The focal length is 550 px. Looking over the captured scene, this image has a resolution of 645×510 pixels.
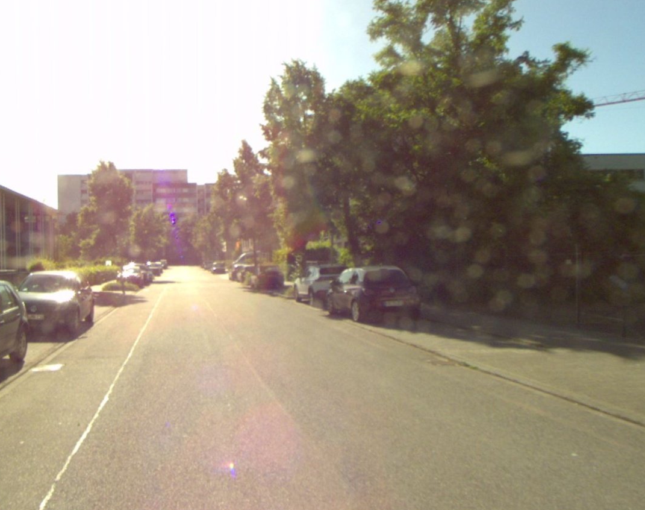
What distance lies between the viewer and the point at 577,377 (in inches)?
360

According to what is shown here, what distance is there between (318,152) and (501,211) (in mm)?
7446

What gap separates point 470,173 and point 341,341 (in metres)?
11.1

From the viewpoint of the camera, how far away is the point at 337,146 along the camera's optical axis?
2291 centimetres

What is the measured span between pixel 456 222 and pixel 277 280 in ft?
44.4

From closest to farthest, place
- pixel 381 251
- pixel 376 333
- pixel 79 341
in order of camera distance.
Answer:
pixel 79 341 → pixel 376 333 → pixel 381 251

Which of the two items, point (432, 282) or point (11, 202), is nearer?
point (432, 282)

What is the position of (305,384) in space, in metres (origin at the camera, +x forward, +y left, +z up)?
(8.01, 0.31, -1.86)

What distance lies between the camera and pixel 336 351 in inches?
439

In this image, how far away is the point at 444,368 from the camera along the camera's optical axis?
10014 millimetres

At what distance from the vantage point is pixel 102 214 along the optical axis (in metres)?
31.4

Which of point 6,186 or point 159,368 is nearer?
point 159,368

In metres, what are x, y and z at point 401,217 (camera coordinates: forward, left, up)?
(20.75, -2.52, 1.31)

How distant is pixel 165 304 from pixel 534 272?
13.7m

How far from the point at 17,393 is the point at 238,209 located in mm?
31514

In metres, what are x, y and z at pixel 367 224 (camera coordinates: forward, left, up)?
(26.17, -1.74, 1.36)

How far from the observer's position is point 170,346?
11.0 meters

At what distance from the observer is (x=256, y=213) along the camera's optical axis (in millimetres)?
39870

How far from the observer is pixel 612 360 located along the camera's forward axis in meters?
10.3

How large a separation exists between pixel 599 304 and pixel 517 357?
501 inches

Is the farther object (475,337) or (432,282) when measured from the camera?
(432,282)

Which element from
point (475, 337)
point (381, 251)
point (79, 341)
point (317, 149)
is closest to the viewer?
point (79, 341)

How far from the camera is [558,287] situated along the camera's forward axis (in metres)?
21.8
